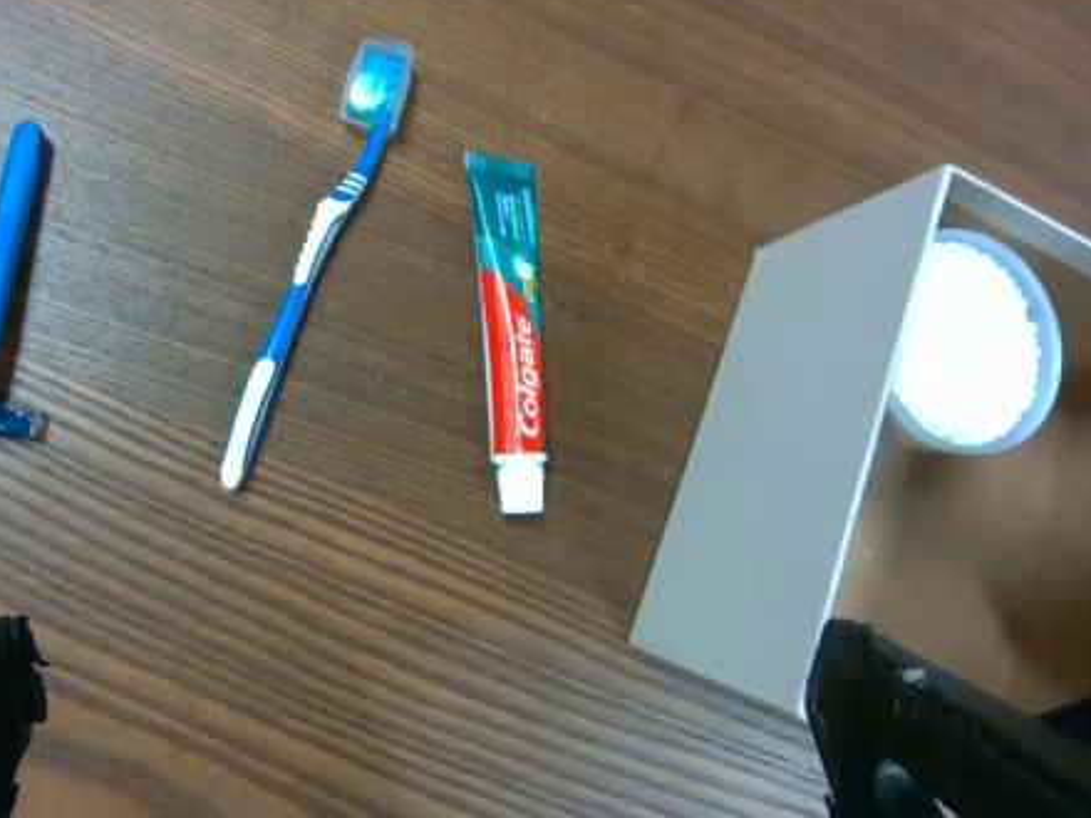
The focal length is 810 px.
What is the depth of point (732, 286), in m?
0.355
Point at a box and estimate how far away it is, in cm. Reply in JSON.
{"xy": [1017, 558], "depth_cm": 36.7}
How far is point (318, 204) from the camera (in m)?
0.311
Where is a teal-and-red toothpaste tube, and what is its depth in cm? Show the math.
Pixel: (502, 177)
Edges: (500, 159), (530, 515)
Size in the image = √((530 − 500)² + (515 − 159)²) = 357 px
Actual size ≈ 14.2 cm
Distance from the camera = focal length × actual size ÷ size in the image = 810 × 14.2 ÷ 357 = 32.2 cm
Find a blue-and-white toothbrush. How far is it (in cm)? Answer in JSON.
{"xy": [380, 70], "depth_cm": 31.8}
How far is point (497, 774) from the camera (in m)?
0.306
